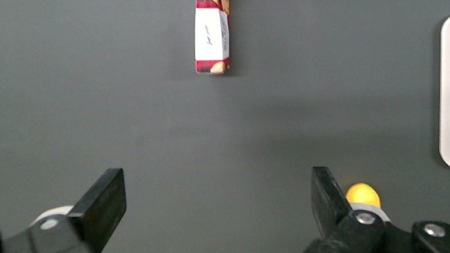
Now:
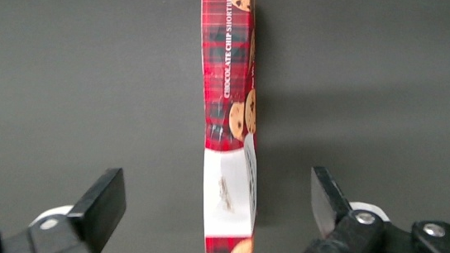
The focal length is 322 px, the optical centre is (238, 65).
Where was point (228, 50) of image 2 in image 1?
out of view
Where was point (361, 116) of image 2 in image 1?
[297, 7]
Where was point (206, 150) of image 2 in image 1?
[197, 9]
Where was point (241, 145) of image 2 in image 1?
[217, 7]
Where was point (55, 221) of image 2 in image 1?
on the gripper
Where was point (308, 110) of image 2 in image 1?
[262, 2]
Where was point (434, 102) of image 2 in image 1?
out of view
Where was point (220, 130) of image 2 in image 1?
out of view
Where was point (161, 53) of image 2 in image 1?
out of view
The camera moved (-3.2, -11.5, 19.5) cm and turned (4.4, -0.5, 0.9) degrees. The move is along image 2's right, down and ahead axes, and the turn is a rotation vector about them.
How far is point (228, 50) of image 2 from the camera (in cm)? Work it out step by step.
In image 1: out of view, so can't triangulate
Depth: about 25.9 cm
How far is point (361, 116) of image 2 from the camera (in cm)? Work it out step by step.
In image 1: (297, 7)
Lens distortion: small
With the camera's turn undone = (297, 7) rotated by (-4.4, 0.5, -0.9) degrees = (299, 31)
Parallax in y = 31 - 116 = -85 px
Pixels from centre = 31 - 65 = -34 px
Depth = (focal length * move down - pixels from centre * move ahead) / parallax = (322 * (-11.5) - (-34) * 19.5) / (-85) = (-3703 - (-663)) / (-85) = -3040 / (-85) = 35.8 cm
